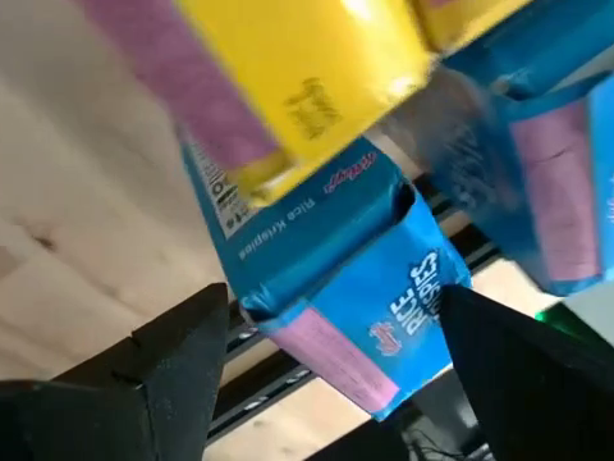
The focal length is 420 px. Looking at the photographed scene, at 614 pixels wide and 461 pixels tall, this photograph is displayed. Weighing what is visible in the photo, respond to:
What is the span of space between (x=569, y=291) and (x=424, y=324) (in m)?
0.043

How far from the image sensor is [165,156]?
0.186m

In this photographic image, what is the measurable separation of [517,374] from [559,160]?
1.68 inches

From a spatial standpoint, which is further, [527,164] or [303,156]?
[527,164]

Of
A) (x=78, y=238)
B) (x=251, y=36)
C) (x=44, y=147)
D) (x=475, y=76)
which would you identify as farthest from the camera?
(x=78, y=238)

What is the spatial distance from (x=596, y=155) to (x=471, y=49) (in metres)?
0.033

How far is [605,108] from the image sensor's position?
76 millimetres

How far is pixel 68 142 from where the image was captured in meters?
0.172

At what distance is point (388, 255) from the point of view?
0.093 m

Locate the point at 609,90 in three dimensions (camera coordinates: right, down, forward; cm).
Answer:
(5.4, -2.5, 7.4)

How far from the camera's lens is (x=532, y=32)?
0.075m

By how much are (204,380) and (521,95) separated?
0.264ft

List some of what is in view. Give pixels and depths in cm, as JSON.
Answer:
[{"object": "blue box", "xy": [337, 277], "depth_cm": 9.0}]

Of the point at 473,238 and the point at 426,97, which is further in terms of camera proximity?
the point at 473,238

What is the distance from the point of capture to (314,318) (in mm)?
92

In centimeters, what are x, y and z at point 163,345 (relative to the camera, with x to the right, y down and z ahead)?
(-2.5, 2.0, 7.2)

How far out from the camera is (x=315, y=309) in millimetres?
91

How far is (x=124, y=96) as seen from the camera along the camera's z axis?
16.9 cm
